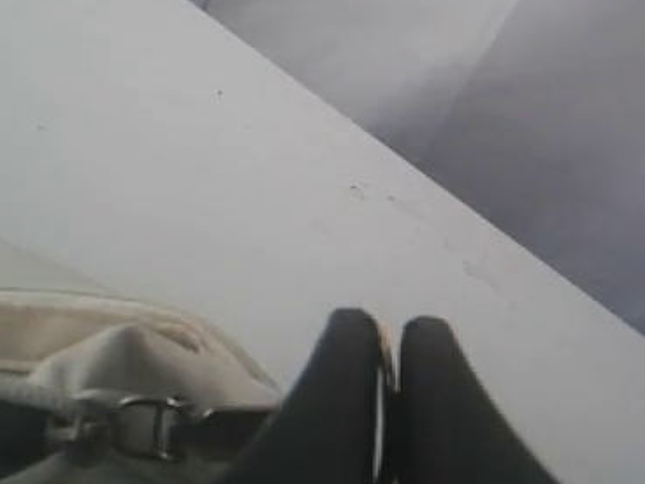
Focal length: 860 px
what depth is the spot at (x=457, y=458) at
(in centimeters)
8.3 cm.
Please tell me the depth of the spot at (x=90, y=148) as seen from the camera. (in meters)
0.391 m.
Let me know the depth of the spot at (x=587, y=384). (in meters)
0.415 m.
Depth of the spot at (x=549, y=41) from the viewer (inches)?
16.8 in.
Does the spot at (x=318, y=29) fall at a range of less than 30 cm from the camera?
No.
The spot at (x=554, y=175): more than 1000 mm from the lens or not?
No.
